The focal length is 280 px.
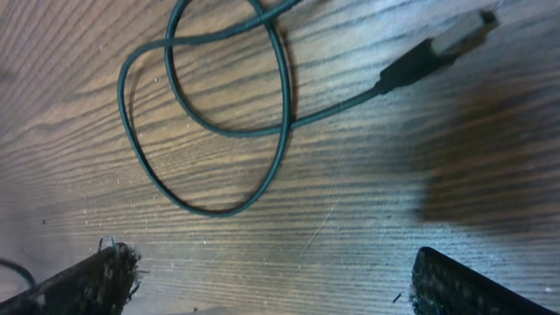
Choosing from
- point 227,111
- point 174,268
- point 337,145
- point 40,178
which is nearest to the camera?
point 337,145

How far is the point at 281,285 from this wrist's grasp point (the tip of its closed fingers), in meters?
0.070

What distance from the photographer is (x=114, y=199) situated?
20.7 cm

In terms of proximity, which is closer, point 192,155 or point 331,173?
point 331,173

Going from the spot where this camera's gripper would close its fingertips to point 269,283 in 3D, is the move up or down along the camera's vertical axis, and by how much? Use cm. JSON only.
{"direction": "down", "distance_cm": 3.7}

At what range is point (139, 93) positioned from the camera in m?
0.164

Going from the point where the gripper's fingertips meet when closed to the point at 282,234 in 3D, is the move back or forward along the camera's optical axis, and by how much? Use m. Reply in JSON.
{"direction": "forward", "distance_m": 0.050}

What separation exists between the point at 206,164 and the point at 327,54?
8.6 centimetres

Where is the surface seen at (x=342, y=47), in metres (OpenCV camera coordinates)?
(0.024, -0.041, 0.106)

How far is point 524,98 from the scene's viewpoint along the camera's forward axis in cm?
8.6

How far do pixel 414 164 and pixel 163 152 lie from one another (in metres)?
0.135

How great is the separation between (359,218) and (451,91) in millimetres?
61

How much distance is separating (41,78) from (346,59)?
0.738ft

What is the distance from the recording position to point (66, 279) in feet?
0.221

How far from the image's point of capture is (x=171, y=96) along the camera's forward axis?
15.3 centimetres

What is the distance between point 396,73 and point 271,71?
0.166 ft

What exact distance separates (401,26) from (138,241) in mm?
212

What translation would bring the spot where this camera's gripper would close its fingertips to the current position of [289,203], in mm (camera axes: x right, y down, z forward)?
(6, -12, 43)

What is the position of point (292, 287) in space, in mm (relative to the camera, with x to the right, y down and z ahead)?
(8, 70, 151)

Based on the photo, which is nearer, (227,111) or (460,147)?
(460,147)

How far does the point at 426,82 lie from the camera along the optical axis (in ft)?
0.319

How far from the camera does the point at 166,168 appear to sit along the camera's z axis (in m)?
0.171

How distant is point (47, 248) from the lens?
0.291 m

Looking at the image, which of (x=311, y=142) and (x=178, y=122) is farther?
(x=178, y=122)

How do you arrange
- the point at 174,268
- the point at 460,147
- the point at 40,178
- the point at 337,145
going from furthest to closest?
1. the point at 40,178
2. the point at 174,268
3. the point at 337,145
4. the point at 460,147

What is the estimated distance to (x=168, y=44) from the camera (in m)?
0.141

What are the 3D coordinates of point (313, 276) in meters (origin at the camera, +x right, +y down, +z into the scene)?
(0.018, 0.061, 0.143)
